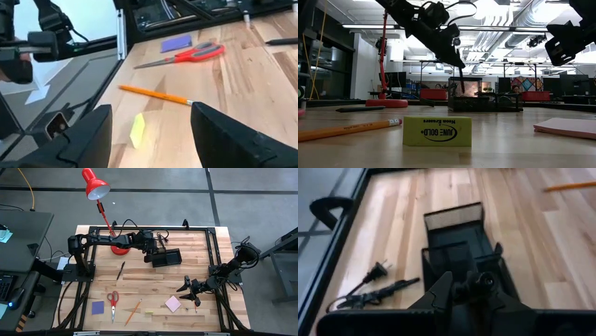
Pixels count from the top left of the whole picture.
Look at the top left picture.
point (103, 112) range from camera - 9.3 centimetres
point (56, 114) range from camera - 34.1 centimetres
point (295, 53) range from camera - 41.5 centimetres
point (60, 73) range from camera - 322.6 centimetres
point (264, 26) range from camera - 54.9 centimetres
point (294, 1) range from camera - 57.0 centimetres
